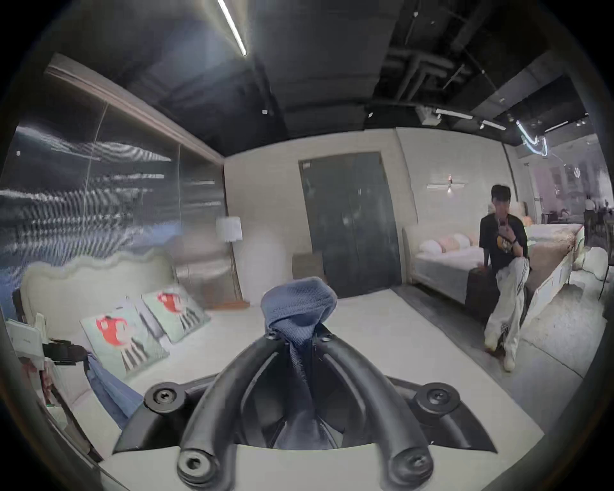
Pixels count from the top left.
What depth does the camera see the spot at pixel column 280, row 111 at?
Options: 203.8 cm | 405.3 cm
203.8 cm
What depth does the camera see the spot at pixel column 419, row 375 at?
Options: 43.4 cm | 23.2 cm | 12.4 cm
43.4 cm
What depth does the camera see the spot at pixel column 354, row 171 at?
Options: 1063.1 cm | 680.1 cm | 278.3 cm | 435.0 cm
278.3 cm
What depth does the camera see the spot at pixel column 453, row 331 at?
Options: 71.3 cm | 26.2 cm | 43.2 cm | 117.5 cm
117.5 cm
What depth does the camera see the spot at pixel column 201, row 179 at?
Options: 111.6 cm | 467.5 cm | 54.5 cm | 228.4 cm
228.4 cm
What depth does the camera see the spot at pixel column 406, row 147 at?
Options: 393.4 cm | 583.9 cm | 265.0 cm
265.0 cm
